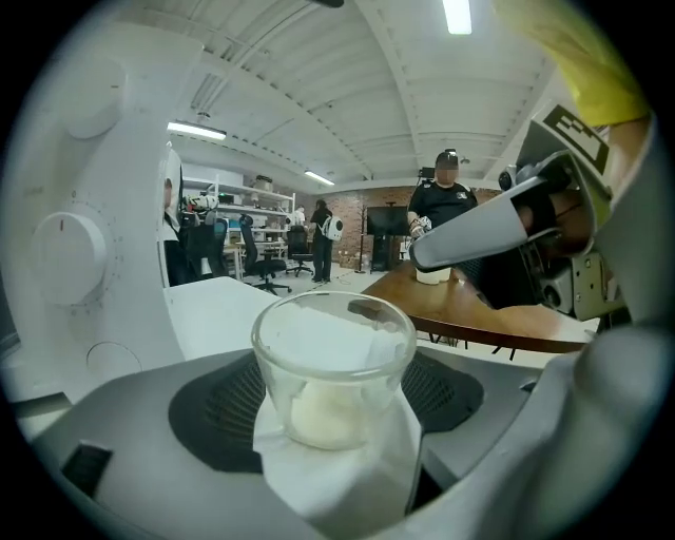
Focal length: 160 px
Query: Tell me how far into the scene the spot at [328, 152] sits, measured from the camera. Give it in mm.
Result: 3336 mm
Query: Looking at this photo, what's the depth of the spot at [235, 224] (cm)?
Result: 275.4 cm
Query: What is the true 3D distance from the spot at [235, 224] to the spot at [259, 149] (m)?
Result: 1.942 m
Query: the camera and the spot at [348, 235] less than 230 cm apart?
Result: no
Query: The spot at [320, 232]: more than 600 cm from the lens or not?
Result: no
